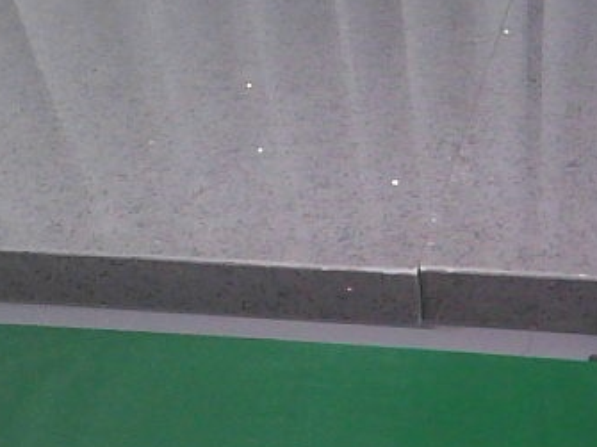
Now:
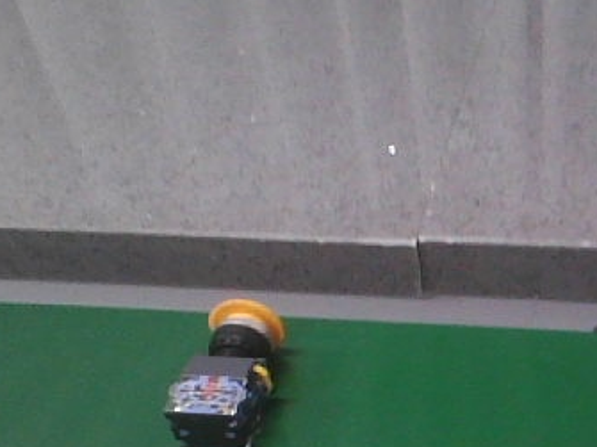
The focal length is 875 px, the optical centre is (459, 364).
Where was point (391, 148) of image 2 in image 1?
[394, 181]
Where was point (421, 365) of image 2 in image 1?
[419, 391]
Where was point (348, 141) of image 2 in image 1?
[352, 174]
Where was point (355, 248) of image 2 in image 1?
[357, 276]
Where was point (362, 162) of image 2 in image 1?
[365, 194]
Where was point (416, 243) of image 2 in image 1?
[417, 272]
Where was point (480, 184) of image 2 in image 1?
[479, 217]
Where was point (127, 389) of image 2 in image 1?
[132, 409]
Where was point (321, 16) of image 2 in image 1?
[328, 54]
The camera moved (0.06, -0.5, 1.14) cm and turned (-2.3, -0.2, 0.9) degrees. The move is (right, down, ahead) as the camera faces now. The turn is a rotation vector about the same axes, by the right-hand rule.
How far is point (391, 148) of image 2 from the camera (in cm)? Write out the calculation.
Match in image 1: (394, 181)
Lens distortion: small
Without the rotation = (394, 181) rotated by (2.3, 0.2, -0.9) degrees = (393, 145)
Parallax in y = 145 - 148 = -3 px, too small to triangulate
Estimated depth: about 58.9 cm
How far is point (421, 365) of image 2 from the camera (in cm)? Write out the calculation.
Match in image 1: (419, 391)
Lens distortion: small
Without the rotation = (419, 391) rotated by (2.3, 0.2, -0.9) degrees = (422, 356)
Parallax in y = 356 - 365 = -9 px, too small to triangulate
Estimated depth: about 45.4 cm
